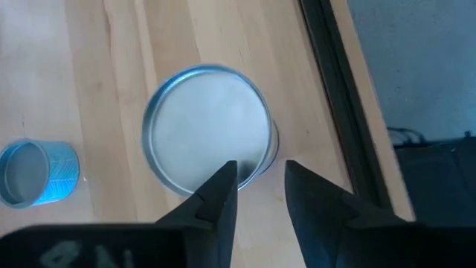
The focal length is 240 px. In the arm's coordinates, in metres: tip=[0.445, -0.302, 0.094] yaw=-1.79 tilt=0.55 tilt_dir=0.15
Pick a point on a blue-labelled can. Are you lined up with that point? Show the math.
Blue-labelled can: pixel (39, 162)
Spot straight below the gripper: (262, 173)
Gap right in the picture ≈ -0.224 m
Gap up in the picture ≈ 0.006 m
Picture right, in the arm's axes = (cos(yaw), sin(yaw)) = (cos(-1.79), sin(-1.79)) = (-0.217, -0.976)
Picture up, in the arm's axes = (-sin(yaw), cos(yaw)) = (0.976, -0.217)
Move = gap right × picture right + gap up × picture up = -0.224 × (-0.217, -0.976) + 0.006 × (0.976, -0.217) = (0.054, 0.217) m
Target = tip + move = (0.445, -0.302) + (0.054, 0.217) = (0.499, -0.085) m
Distance to move = √(0.054² + 0.217²) = 0.224 m
Lined up (within 0.02 m)? 0.224 ≥ 0.02, so no
